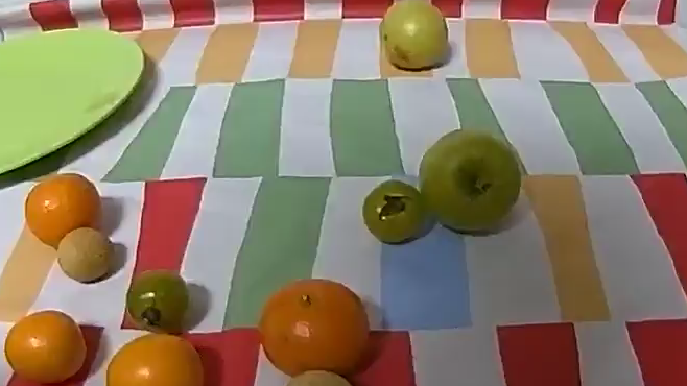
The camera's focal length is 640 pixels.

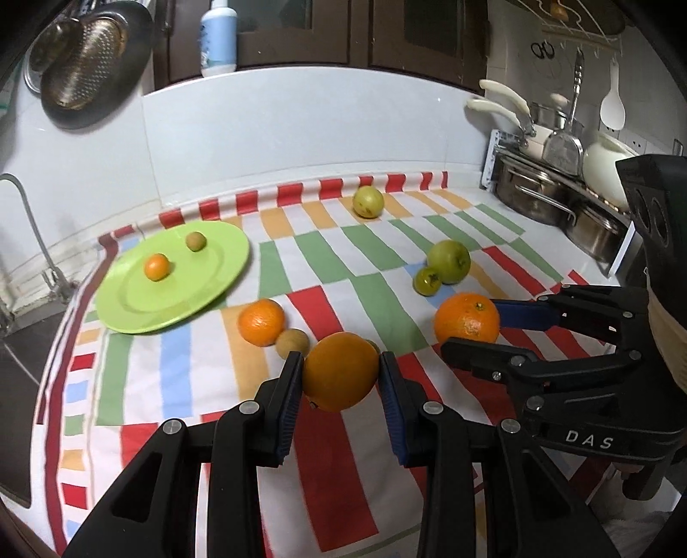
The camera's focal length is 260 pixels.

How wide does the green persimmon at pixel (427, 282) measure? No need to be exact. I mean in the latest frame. 1 inch, roughly.
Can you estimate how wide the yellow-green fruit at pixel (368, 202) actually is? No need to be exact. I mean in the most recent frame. About 2 inches across.
